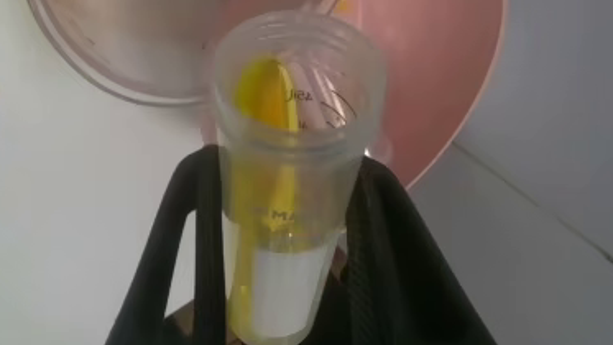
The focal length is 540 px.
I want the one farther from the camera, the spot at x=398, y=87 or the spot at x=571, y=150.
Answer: The spot at x=571, y=150
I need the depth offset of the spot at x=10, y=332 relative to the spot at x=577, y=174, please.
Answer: -9.8 cm
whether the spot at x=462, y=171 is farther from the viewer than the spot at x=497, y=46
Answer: Yes
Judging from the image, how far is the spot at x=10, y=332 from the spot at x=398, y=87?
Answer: 25.5 cm
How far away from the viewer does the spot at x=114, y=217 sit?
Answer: 27.7 cm
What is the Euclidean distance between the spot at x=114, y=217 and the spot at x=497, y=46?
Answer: 20.9 cm
